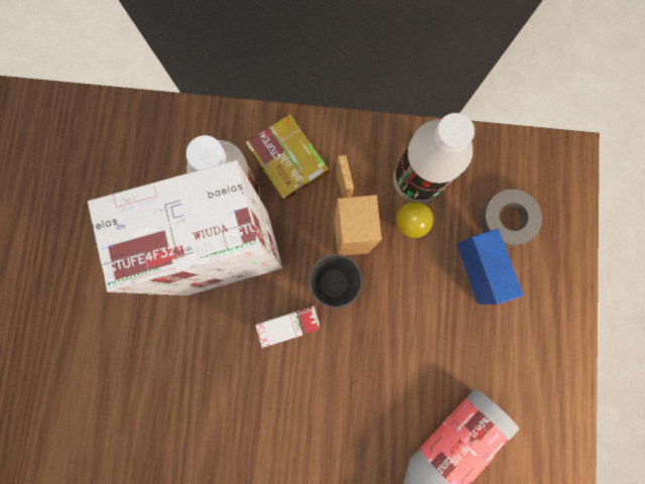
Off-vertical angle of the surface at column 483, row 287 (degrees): 0 degrees
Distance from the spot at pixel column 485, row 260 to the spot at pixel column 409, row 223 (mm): 84 millimeters
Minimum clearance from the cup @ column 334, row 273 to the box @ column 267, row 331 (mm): 7 millimeters
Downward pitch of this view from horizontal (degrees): 82 degrees
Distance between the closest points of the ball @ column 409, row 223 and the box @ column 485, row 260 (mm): 36 millimeters
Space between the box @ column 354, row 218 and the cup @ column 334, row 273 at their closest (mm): 4 millimeters
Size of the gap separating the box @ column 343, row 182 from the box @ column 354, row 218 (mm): 21 millimeters
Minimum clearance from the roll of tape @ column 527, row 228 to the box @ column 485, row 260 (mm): 6 millimeters
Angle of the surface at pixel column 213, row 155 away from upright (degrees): 90 degrees
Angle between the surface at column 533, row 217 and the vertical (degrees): 88 degrees
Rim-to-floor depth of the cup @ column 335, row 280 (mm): 56 millimeters
